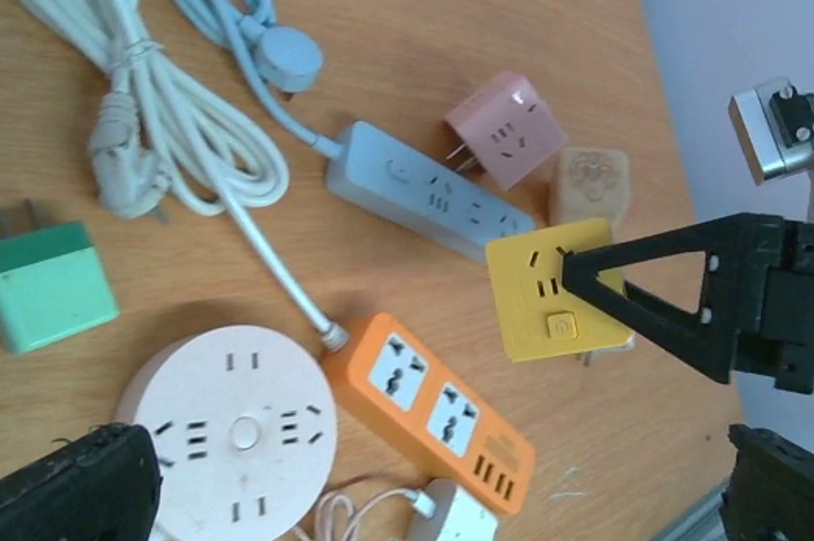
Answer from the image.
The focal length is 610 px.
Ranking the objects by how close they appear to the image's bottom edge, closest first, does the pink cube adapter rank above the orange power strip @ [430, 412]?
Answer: no
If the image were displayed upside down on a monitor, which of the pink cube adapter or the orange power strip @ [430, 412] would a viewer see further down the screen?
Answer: the pink cube adapter
